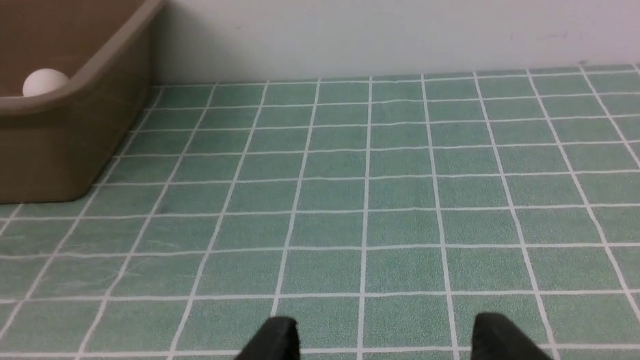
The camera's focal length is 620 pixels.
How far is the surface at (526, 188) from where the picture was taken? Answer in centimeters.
The camera is 41.3 cm from the surface at (526, 188).
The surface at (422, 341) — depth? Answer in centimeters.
About 30.8 cm from the camera.
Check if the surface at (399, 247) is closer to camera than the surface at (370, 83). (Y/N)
Y
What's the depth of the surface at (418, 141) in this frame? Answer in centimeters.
The surface at (418, 141) sits about 47.8 cm away.
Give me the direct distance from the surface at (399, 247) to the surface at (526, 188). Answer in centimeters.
Straight line: 10.7 cm.
